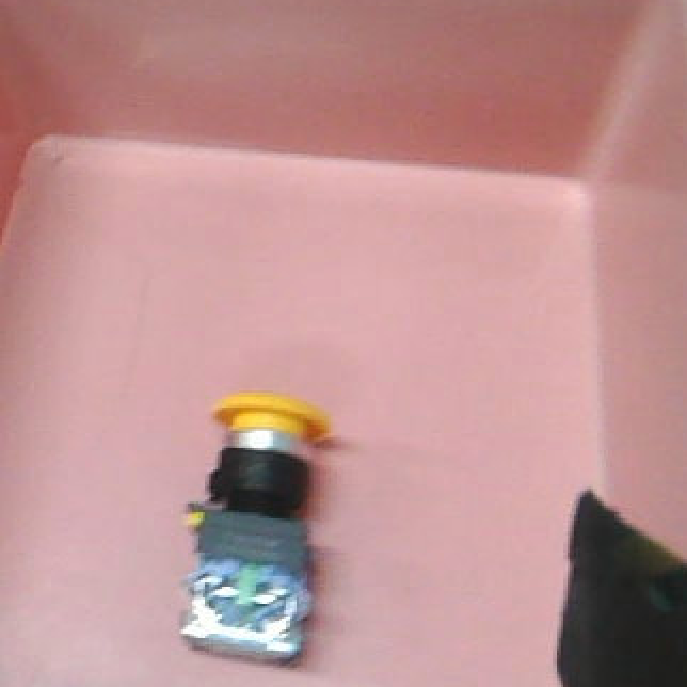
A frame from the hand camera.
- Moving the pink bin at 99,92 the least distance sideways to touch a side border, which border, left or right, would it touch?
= left
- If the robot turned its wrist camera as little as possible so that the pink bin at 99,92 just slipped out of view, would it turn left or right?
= right
